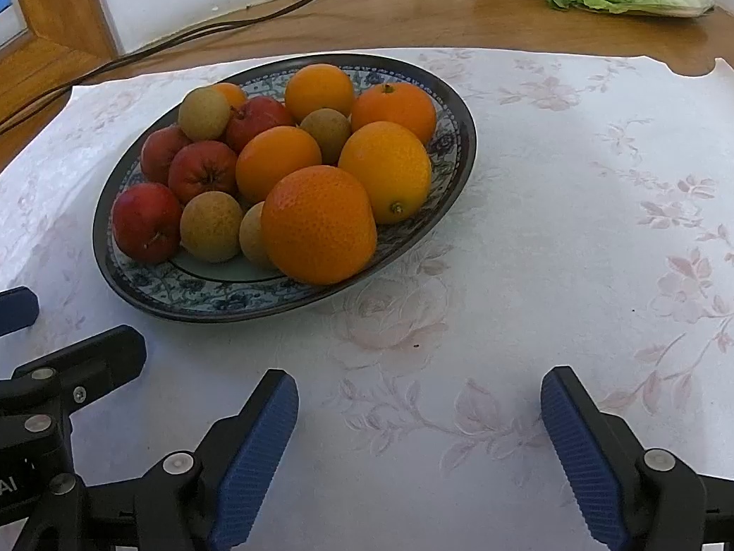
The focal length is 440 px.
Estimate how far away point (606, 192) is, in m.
0.171
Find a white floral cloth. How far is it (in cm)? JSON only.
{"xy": [637, 232], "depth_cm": 15.6}
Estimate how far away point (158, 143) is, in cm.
16.5
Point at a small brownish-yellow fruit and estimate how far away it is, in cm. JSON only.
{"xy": [210, 219], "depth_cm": 14.0}
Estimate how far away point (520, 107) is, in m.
0.218
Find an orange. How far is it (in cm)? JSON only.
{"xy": [320, 232], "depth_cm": 11.7}
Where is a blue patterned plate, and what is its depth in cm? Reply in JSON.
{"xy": [191, 289], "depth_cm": 14.2}
